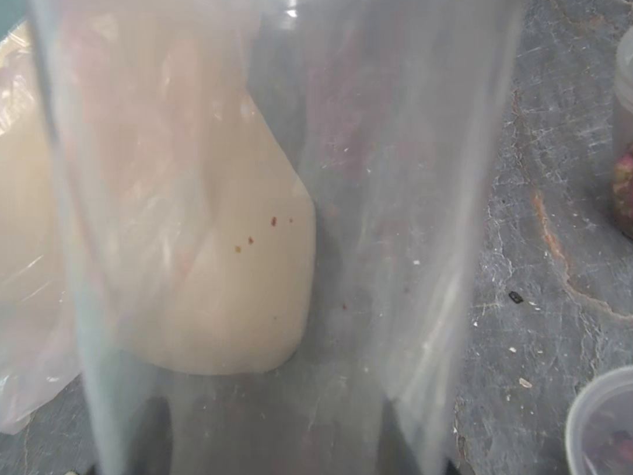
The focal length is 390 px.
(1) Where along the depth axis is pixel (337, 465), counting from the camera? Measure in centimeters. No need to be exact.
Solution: Depth: 7 cm.
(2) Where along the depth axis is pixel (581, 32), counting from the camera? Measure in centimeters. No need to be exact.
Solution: Depth: 37 cm.
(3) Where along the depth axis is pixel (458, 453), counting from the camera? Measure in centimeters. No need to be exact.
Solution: Depth: 25 cm.
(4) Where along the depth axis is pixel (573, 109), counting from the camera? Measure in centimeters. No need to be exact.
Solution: Depth: 34 cm.
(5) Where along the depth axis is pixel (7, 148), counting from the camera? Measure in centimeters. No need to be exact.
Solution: Depth: 11 cm.
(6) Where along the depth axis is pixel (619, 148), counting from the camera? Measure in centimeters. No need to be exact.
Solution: Depth: 24 cm.
